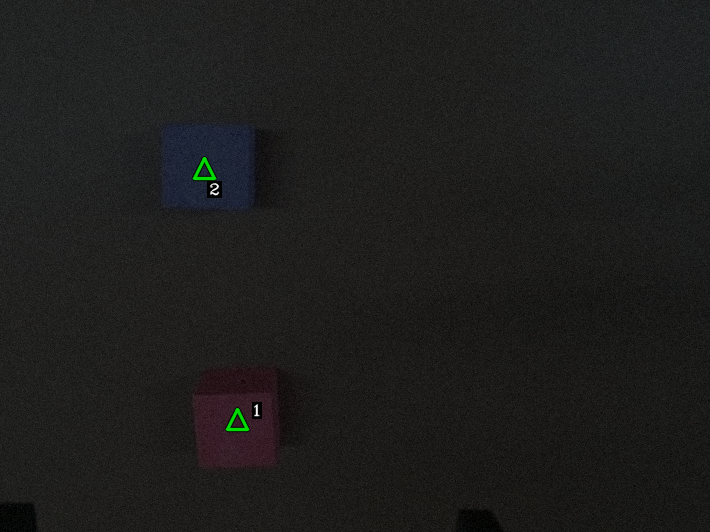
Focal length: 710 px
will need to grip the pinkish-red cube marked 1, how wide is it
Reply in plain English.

roughly 65 mm

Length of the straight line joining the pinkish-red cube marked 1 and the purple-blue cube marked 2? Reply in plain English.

Estimated: 187 mm.

